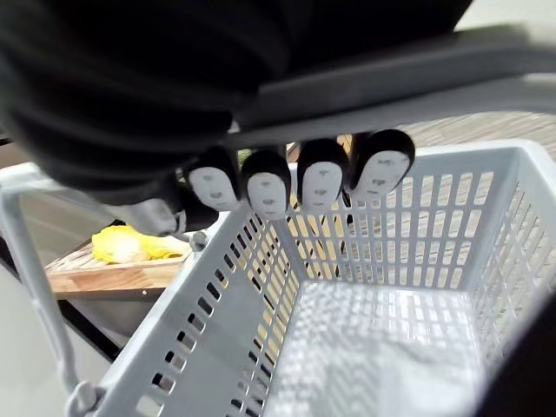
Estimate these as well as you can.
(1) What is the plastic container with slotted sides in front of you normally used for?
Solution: It is normally used for holding and carrying things such as shopping or laundry.
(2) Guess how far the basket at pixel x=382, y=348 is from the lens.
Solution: 29.7cm
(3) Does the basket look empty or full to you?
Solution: It looks mostly empty.
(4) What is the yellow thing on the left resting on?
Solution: The yellow thing is resting on a wooden surface.
